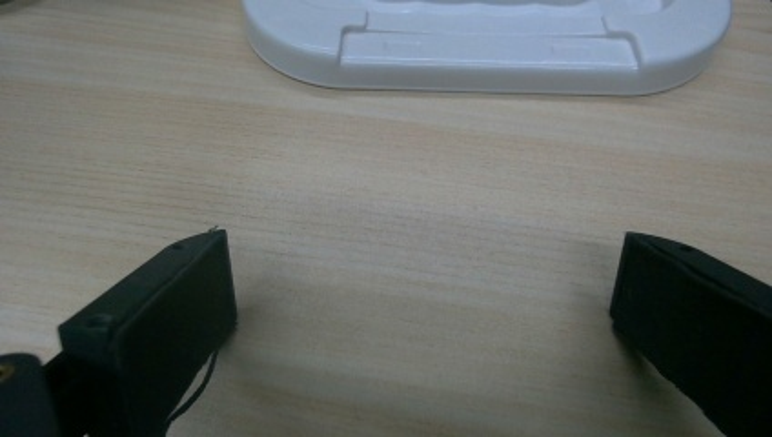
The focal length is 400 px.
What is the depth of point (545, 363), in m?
0.092
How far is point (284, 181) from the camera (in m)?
0.115
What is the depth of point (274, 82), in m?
0.133
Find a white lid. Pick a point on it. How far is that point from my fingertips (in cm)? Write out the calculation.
Where the fingertips would meet: pixel (416, 241), depth ≈ 11.2 cm
White lid: pixel (497, 46), depth ≈ 12.7 cm
Ahead = object depth - fingertip depth = 12.7 - 11.2 = 1.5 cm
Right of the fingertips ≈ 2.7 cm
Down from the fingertips ≈ -6.2 cm
Distance = √(ahead² + right² + down²) = √(1.5² + 2.7² + (-6.2)²) = 6.9 cm
